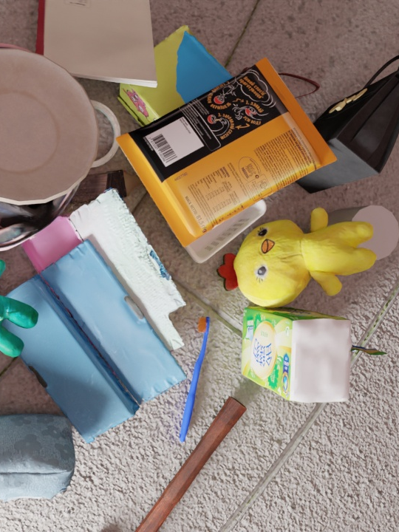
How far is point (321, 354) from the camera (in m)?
0.839
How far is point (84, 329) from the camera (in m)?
0.877
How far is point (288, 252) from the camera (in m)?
0.872
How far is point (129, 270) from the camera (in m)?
0.878
